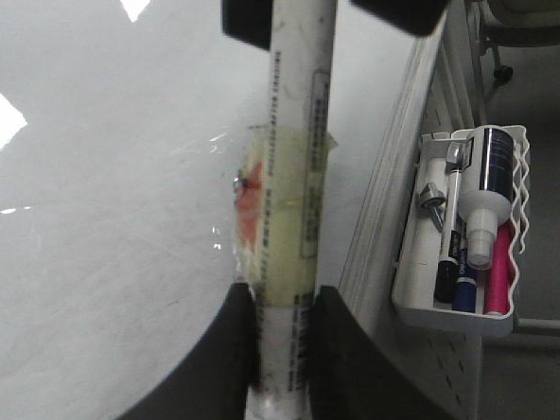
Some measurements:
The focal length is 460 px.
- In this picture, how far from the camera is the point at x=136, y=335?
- Around 17.1 cm.
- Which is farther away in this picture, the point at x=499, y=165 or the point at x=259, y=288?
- The point at x=499, y=165 is more distant.
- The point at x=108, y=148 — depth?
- I'd say 20.3 cm.
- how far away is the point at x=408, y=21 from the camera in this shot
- Depth: 11.3 cm.
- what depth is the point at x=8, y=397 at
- 14.8 cm, roughly.
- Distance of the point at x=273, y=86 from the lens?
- It's roughly 9.7 cm from the lens.
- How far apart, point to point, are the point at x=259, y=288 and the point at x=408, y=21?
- Somewhere around 7.4 cm.
